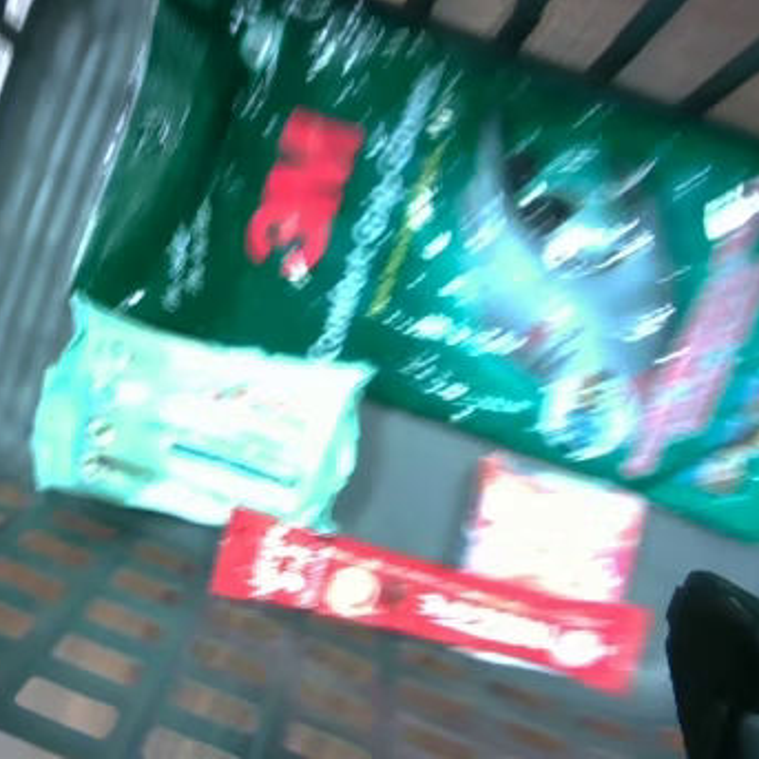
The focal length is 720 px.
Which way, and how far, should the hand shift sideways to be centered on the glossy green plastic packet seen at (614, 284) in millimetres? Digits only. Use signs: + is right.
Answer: +114
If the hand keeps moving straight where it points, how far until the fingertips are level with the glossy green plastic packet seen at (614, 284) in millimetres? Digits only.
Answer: 179
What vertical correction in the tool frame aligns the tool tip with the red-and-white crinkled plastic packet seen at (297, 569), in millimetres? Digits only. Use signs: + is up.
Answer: -112
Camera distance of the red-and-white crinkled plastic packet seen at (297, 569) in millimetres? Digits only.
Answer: 263
